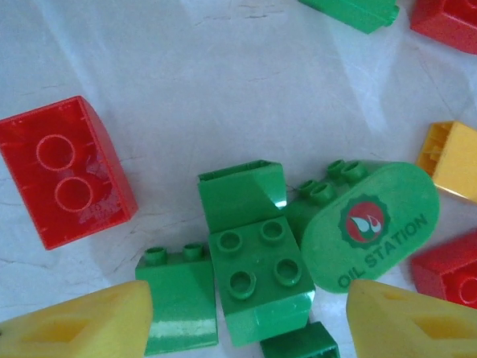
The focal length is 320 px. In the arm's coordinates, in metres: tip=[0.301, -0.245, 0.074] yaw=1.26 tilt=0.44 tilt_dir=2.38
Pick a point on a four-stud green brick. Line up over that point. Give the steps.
Four-stud green brick: at (259, 277)
Spot straight below the gripper: (241, 283)
Gap right in the picture ≈ 0.006 m
Gap up in the picture ≈ 0.000 m
Picture right, in the arm's axes = (cos(yaw), sin(yaw)) = (cos(1.26), sin(1.26)) = (0.306, 0.952)
Picture up, in the arm's axes = (-sin(yaw), cos(yaw)) = (-0.952, 0.306)
Move = gap right × picture right + gap up × picture up = 0.006 × (0.306, 0.952) + 0.000 × (-0.952, 0.306) = (0.002, 0.006) m
Target = tip + move = (0.301, -0.245) + (0.002, 0.006) = (0.303, -0.239) m
Distance to move = √(0.002² + 0.006²) = 0.006 m
Lined up to begin with (within 0.02 m)? 0.006 < 0.02, so yes
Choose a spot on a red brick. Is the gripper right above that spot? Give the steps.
Red brick: at (64, 171)
Spot straight below the gripper: (241, 283)
Gap right in the picture ≈ -0.061 m
Gap up in the picture ≈ 0.036 m
Picture right, in the arm's axes = (cos(yaw), sin(yaw)) = (cos(1.26), sin(1.26)) = (0.306, 0.952)
Picture up, in the arm's axes = (-sin(yaw), cos(yaw)) = (-0.952, 0.306)
Move = gap right × picture right + gap up × picture up = -0.061 × (0.306, 0.952) + 0.036 × (-0.952, 0.306) = (-0.053, -0.047) m
Target = tip + move = (0.301, -0.245) + (-0.053, -0.047) = (0.248, -0.292) m
Distance to move = √((-0.053)² + (-0.047)²) = 0.071 m
Lined up (within 0.02 m)? 0.071 ≥ 0.02, so no
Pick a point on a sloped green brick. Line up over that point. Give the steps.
Sloped green brick: at (180, 293)
Spot straight below the gripper: (241, 283)
Gap right in the picture ≈ -0.021 m
Gap up in the picture ≈ -0.014 m
Picture right, in the arm's axes = (cos(yaw), sin(yaw)) = (cos(1.26), sin(1.26)) = (0.306, 0.952)
Picture up, in the arm's axes = (-sin(yaw), cos(yaw)) = (-0.952, 0.306)
Move = gap right × picture right + gap up × picture up = -0.021 × (0.306, 0.952) + (-0.014) × (-0.952, 0.306) = (0.007, -0.024) m
Target = tip + move = (0.301, -0.245) + (0.007, -0.024) = (0.308, -0.269) m
Distance to move = √(0.007² + (-0.024)²) = 0.025 m
Lined up to begin with (within 0.02 m)? 0.025 ≥ 0.02, so no
